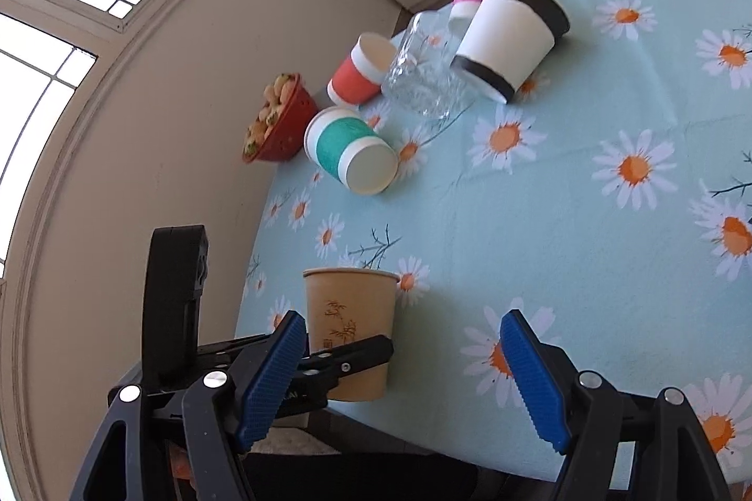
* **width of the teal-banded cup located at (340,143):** 5.8 centimetres
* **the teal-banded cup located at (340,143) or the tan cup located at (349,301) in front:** the tan cup
